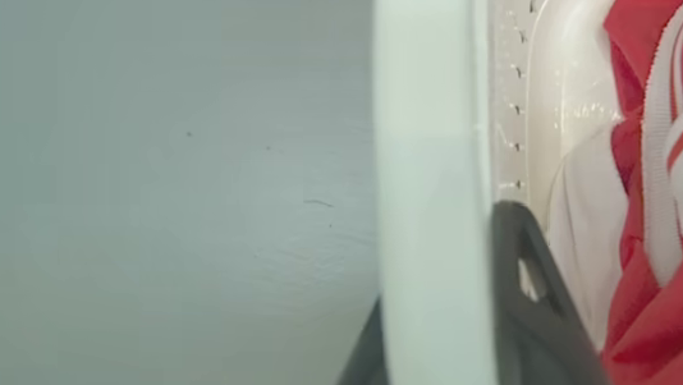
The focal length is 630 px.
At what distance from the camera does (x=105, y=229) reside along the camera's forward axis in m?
0.251

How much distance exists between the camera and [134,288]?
0.249m

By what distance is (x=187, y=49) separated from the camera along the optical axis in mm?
244

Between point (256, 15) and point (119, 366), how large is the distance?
141 mm

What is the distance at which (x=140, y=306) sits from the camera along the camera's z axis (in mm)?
249

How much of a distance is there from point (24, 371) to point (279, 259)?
4.19 inches

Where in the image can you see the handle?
(427, 96)

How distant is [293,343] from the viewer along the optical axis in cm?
24.1

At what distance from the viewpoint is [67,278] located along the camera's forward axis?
254 mm

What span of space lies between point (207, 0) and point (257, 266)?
0.101 meters

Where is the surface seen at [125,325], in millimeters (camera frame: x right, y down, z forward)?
(-79, 50, 250)

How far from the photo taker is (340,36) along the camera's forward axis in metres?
0.234

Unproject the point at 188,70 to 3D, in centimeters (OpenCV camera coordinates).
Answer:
(-5.5, -4.5, 24.4)

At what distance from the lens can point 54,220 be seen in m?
0.254
